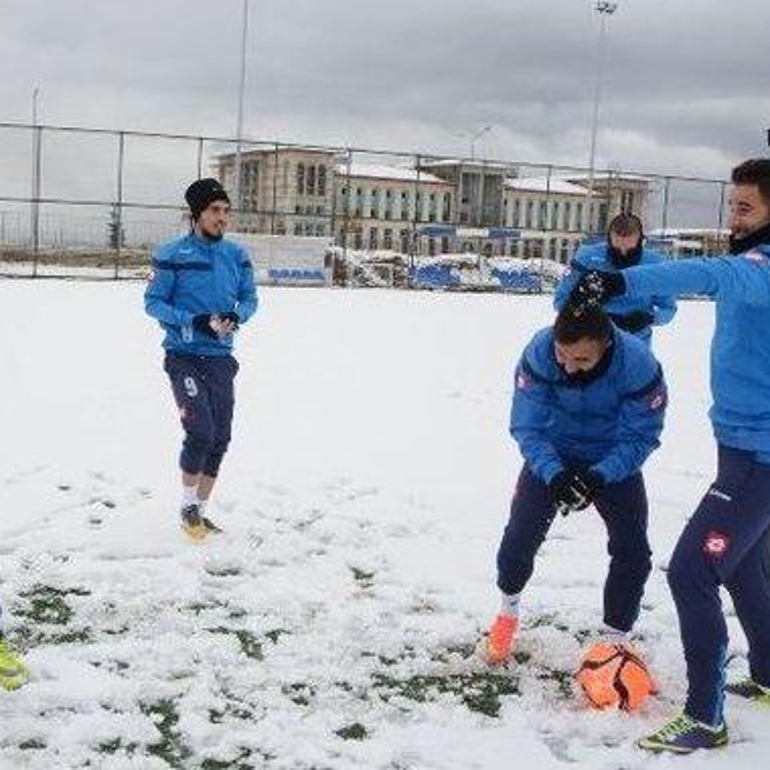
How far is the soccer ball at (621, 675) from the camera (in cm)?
352.7
